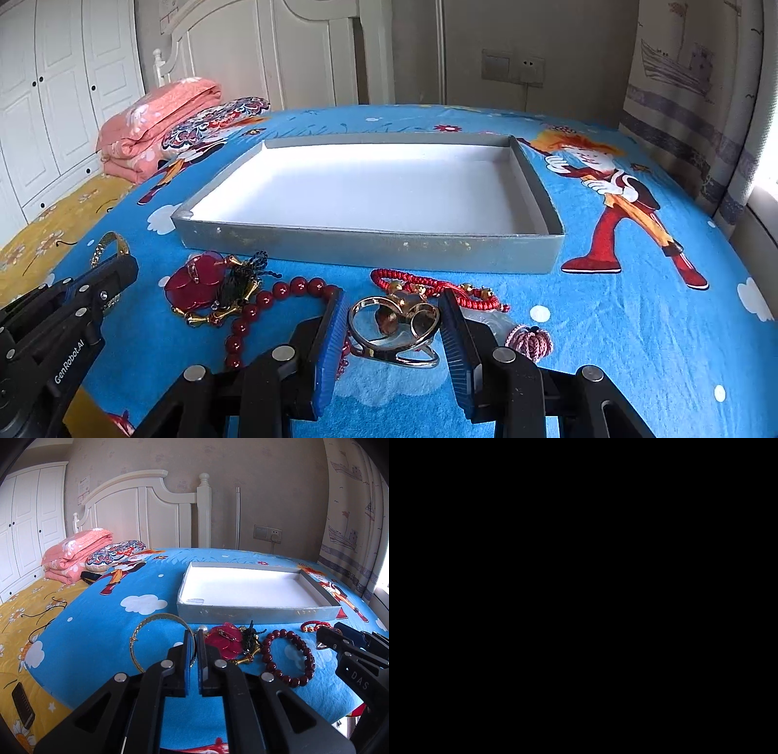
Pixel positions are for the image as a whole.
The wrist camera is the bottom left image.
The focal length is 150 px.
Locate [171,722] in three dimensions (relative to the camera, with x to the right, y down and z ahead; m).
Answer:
(-0.020, 0.108, 0.095)

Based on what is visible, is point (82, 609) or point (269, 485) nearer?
point (82, 609)

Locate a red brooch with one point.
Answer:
[227, 639]

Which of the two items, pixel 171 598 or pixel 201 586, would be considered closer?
pixel 171 598

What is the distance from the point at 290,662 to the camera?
140 millimetres

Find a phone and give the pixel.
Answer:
(23, 705)

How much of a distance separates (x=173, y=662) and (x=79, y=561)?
1104 millimetres

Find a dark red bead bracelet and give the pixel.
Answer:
[289,657]

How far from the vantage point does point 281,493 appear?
603 mm

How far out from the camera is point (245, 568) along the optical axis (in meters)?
0.332

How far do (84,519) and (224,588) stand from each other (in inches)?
66.16

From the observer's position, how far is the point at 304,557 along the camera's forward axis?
0.739 m

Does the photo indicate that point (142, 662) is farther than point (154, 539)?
No

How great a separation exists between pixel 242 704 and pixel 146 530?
112.3 centimetres

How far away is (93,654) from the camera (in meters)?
0.153

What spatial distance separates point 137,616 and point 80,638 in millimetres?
101

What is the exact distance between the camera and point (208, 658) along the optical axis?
81 millimetres

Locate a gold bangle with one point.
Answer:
[146, 627]

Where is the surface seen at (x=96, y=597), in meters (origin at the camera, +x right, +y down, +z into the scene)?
(-0.208, -0.002, 0.275)

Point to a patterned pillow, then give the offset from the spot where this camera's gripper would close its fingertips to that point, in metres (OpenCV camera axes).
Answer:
[114, 555], offset (-0.394, -0.249, 0.520)

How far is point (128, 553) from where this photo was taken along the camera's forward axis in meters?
0.674

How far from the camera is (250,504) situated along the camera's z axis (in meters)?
0.714
